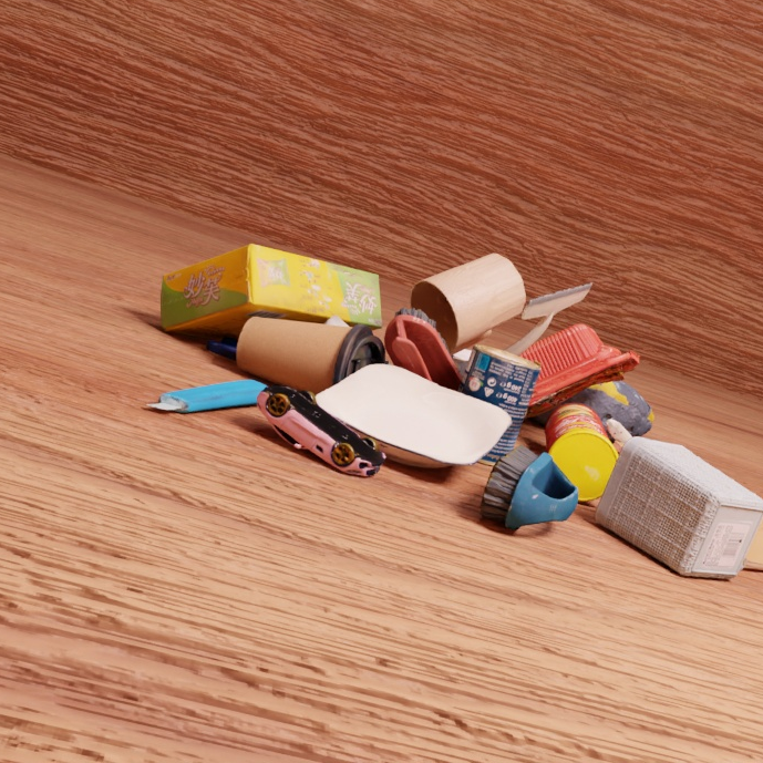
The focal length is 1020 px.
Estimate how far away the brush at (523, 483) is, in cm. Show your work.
Edge pixels: (482, 496), (578, 495)
Real size parallel to the image plane ≈ 8.1 cm
Size in pixels = √((578 - 482)² + (496 - 495)²) = 96 px
Distance from the camera = focal length · real size / size in pixels = 1020 · 8.1 / 96 = 86.1 cm
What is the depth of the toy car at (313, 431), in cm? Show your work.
Edge pixels: (263, 389), (374, 475)
Real size parallel to the image plane ≈ 11.8 cm
Size in pixels = √((374 - 263)² + (475 - 389)²) = 140 px
Distance from the camera = focal length · real size / size in pixels = 1020 · 11.8 / 140 = 86.0 cm
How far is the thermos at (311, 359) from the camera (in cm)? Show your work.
Edge pixels: (237, 350), (386, 362)
Real size parallel to the image plane ≈ 15.5 cm
Size in pixels = √((386 - 237)² + (362 - 350)²) = 149 px
Distance from the camera = focal length · real size / size in pixels = 1020 · 15.5 / 149 = 106.1 cm
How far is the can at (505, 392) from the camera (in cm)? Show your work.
Edge pixels: (516, 354), (483, 462)
Real size parallel to the image plane ≈ 11.7 cm
Size in pixels = √((516 - 483)² + (462 - 354)²) = 113 px
Distance from the camera = focal length · real size / size in pixels = 1020 · 11.7 / 113 = 105.6 cm
